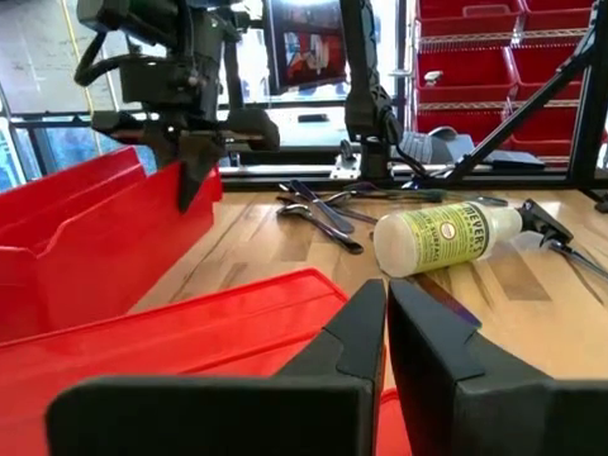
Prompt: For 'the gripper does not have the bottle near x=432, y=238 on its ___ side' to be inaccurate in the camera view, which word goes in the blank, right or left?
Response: Right

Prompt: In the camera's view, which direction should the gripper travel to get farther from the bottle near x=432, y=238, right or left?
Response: Left

